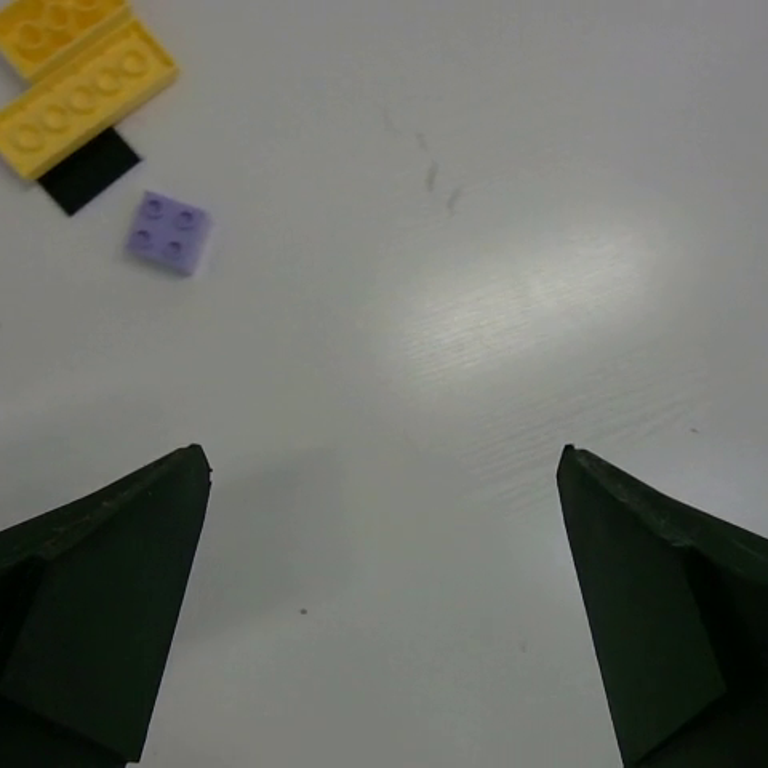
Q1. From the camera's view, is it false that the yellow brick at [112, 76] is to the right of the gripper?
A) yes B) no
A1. A

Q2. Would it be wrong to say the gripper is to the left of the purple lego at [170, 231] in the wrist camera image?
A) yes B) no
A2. A

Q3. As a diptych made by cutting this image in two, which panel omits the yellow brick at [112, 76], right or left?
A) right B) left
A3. A

